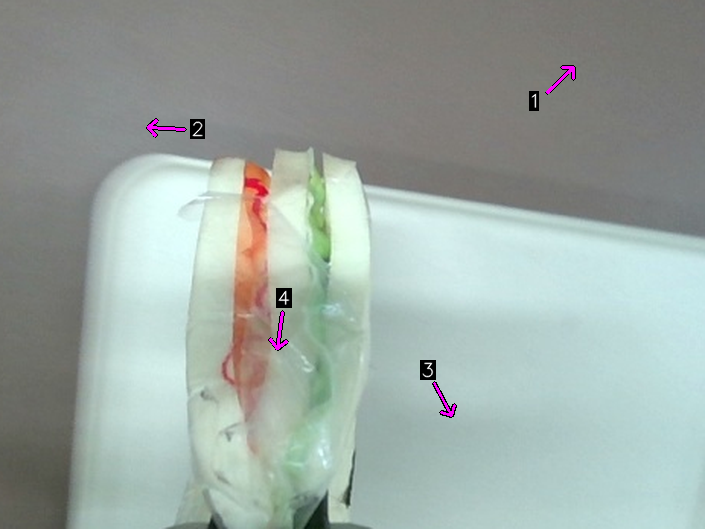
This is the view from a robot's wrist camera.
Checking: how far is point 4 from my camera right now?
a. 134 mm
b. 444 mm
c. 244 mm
a

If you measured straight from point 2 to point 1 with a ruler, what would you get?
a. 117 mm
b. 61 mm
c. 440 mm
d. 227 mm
d

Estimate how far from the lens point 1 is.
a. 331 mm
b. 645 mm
a

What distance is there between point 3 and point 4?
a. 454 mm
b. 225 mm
b

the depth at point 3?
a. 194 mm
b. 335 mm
b

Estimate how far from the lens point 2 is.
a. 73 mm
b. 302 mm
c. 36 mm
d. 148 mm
b

